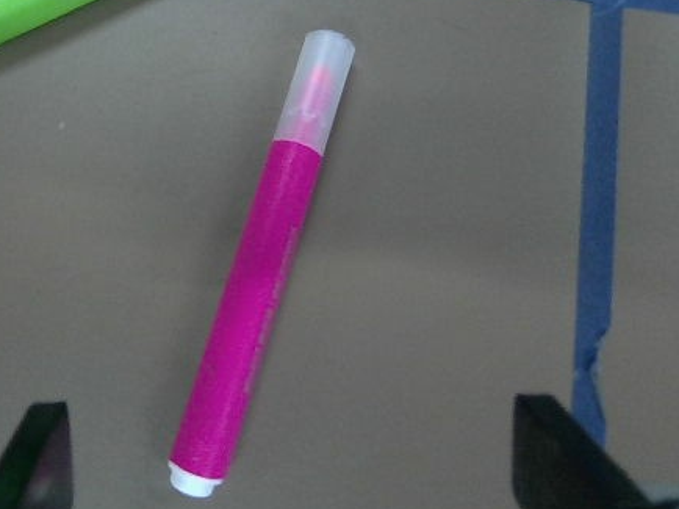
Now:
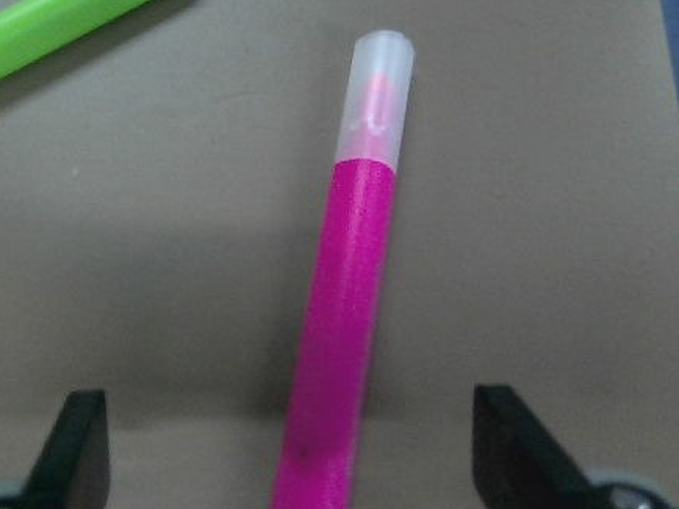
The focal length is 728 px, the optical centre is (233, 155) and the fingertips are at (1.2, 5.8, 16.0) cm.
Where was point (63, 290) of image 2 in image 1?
[44, 222]
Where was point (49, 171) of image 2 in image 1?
[41, 123]
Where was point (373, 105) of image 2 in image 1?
[309, 95]
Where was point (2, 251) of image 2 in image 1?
out of view
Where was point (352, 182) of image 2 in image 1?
[281, 161]
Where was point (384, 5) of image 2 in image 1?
[339, 0]
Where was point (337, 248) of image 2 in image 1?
[262, 215]
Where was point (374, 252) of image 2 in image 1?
[292, 221]
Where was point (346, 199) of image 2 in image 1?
[275, 175]
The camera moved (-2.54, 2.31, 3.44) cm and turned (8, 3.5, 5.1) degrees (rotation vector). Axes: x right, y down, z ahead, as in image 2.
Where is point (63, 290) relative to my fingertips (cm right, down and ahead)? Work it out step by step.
Same point in image 1: (44, 222)
Lens distortion: small
Corrected for the turn = (44, 222) rotated by (-8, -3.5, -5.1) degrees = (2, 348)
Disparity in x = 2 − 63 = -61 px
Pixels from centre = 2 − 233 = -231 px
Depth = (focal length × move right − pixels from centre × move ahead) / disparity = (728 × (-2.54) − (-231) × 3.44) / (-61) = (-1849.12 − (-794.64)) / (-61) = -1054.48 / (-61) = 17.3 cm
Right of the camera = (x − centre x) × depth / focal length = (63 − 233) × 17.3 / 728 = -4.0 cm
Down from the camera = (y − centre y) × depth / focal length = (290 − 155) × 17.3 / 728 = 3.2 cm
From the fingertips = (right, down, depth) − fingertips = (-4.0, 3.2, 17.3) − (1.2, 5.8, 16.0) = (-5.2, -2.6, 1.3) cm
Between the fingers? no
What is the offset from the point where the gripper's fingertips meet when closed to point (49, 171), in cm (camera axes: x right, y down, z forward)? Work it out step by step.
Same point in image 1: (41, 123)
Lens distortion: small
Corrected for the turn = (41, 123) rotated by (-8, -3.5, -5.1) degrees = (-6, 245)
Disparity in y = 245 − 171 = 74 px
Pixels from centre = 245 − 155 = 90 px
Depth = (focal length × move down − pixels from centre × move ahead) / disparity = (728 × 2.31 − 90 × 3.44) / 74 = (1681.68 − 309.6) / 74 = 1372.08 / 74 = 18.5 cm
Right of the camera = (x − centre x) × depth / focal length = (49 − 233) × 18.5 / 728 = -4.7 cm
Down from the camera = (y − centre y) × depth / focal length = (171 − 155) × 18.5 / 728 = 0.4 cm
From the fingertips = (right, down, depth) − fingertips = (-4.7, 0.4, 18.5) − (1.2, 5.8, 16.0) = (-5.9, -5.4, 2.5) cm
Between the fingers? no
